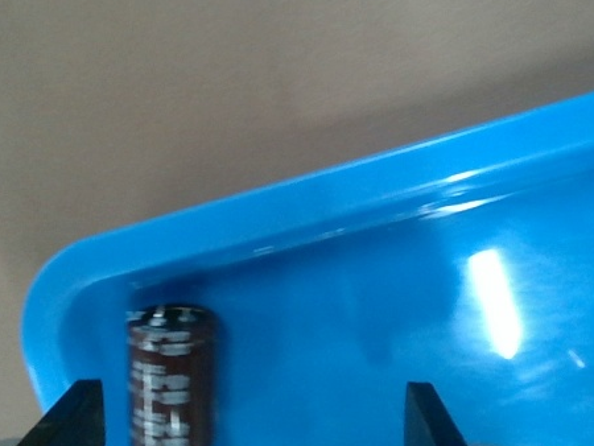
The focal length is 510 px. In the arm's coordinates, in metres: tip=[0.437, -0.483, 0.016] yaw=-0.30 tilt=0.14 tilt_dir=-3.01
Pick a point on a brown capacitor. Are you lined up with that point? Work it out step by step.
Brown capacitor: at (170, 384)
Going straight down, the gripper lands at: (265, 381)
Gap right in the picture ≈ -0.024 m
Gap up in the picture ≈ 0.011 m
Picture right, in the arm's axes = (cos(yaw), sin(yaw)) = (cos(-0.30), sin(-0.30)) = (0.955, -0.296)
Picture up, in the arm's axes = (-sin(yaw), cos(yaw)) = (0.296, 0.955)
Move = gap right × picture right + gap up × picture up = -0.024 × (0.955, -0.296) + 0.011 × (0.296, 0.955) = (-0.020, 0.018) m
Target = tip + move = (0.437, -0.483) + (-0.020, 0.018) = (0.417, -0.465) m
Length of the move = √((-0.020)² + 0.018²) = 0.027 m
Lined up (within 0.02 m)? 0.027 ≥ 0.02, so no
